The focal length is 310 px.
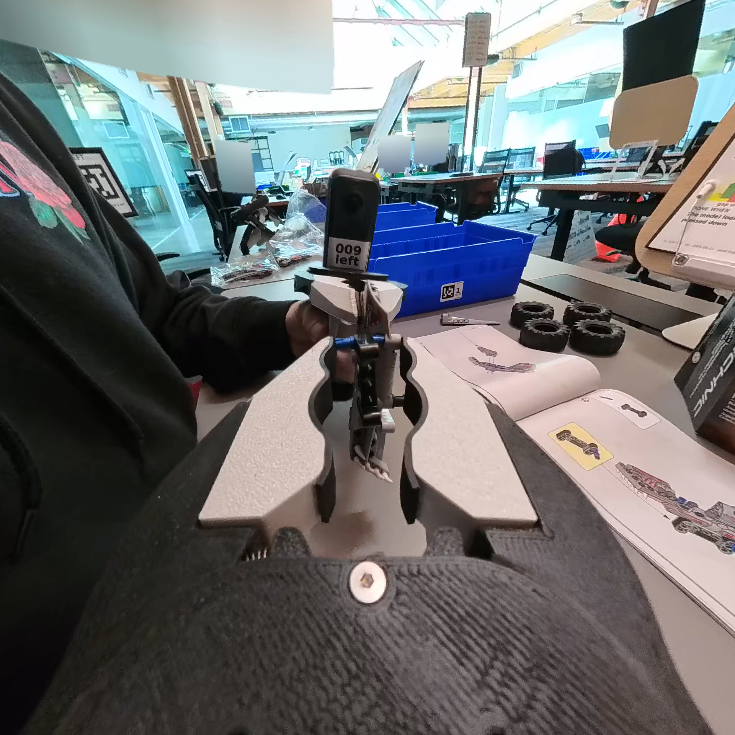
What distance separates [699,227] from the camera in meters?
0.339

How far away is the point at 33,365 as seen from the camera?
0.495 ft

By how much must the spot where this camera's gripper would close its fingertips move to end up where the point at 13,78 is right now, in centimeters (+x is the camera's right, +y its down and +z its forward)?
(-374.8, -304.4, 311.3)

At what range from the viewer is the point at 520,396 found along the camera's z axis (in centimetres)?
29.9

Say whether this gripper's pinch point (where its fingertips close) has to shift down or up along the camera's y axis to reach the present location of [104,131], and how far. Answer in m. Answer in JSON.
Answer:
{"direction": "up", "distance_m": 3.156}

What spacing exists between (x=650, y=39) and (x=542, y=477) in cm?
217.3

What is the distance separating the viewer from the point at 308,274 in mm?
247

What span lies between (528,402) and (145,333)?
1.106 feet

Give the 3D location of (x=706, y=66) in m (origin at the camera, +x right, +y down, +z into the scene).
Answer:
(4.295, -3.820, 3.908)

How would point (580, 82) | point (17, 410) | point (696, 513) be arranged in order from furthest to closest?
point (580, 82)
point (696, 513)
point (17, 410)

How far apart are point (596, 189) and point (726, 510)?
6.379 ft

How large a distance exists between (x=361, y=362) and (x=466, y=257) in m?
0.417

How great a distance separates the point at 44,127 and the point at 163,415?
23.8 cm

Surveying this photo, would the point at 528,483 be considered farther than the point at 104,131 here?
No

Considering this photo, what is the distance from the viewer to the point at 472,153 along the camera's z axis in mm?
4110

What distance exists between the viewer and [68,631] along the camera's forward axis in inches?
4.93

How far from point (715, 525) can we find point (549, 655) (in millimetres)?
267

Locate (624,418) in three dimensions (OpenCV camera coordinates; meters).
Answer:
(0.230, 0.046, 0.275)

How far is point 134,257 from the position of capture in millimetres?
327

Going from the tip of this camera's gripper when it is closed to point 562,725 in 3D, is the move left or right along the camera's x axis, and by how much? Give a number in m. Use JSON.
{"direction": "right", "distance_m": 0.024}

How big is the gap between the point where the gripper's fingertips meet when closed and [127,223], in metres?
0.336

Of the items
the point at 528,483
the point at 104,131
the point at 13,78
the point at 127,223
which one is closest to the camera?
the point at 528,483

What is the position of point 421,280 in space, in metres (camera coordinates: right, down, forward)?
(0.084, -0.136, 0.482)

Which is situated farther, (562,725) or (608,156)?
(608,156)

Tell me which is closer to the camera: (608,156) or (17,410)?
(17,410)

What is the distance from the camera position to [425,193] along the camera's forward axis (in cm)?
344.9

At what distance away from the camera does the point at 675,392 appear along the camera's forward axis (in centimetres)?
31.4
